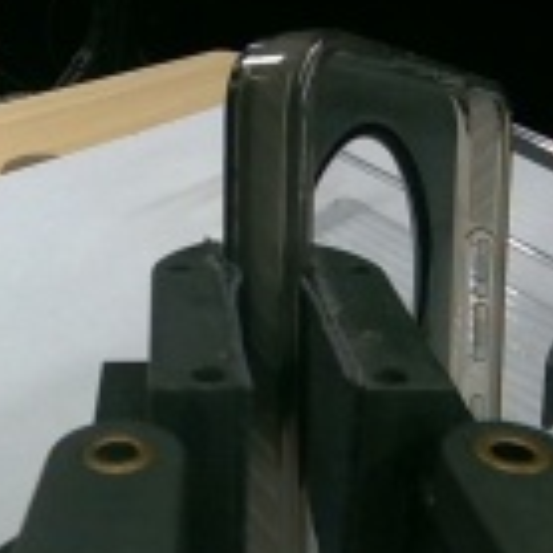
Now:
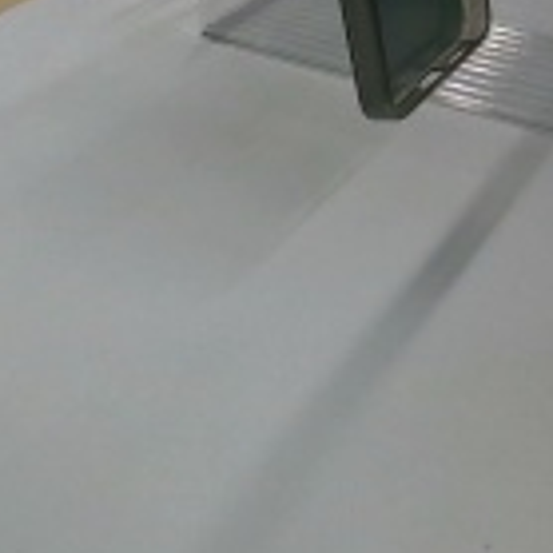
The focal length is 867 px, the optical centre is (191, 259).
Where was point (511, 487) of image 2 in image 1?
out of view
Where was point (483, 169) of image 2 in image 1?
hidden
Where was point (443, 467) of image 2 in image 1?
out of view
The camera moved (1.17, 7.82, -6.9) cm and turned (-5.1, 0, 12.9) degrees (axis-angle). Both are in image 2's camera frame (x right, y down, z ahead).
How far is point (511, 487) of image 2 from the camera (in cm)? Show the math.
Match in image 1: out of view, so can't triangulate
Depth ≈ 24.4 cm
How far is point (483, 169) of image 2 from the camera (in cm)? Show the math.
Match in image 1: hidden, so can't triangulate
Depth ≈ 36.8 cm
